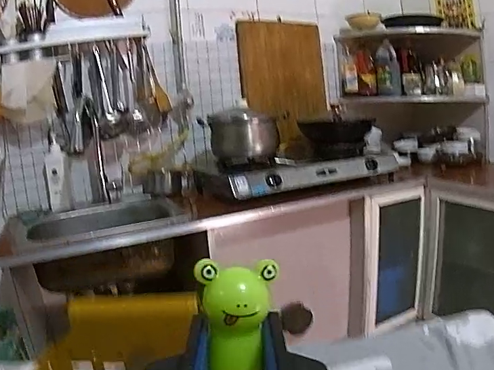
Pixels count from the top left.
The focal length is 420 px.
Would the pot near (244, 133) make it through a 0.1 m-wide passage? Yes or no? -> no
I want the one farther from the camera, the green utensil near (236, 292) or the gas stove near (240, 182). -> The gas stove is the farther one.
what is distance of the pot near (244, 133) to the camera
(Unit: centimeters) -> Close to 136.9 cm.
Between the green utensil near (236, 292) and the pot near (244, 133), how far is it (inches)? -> They're about 51.1 in apart.
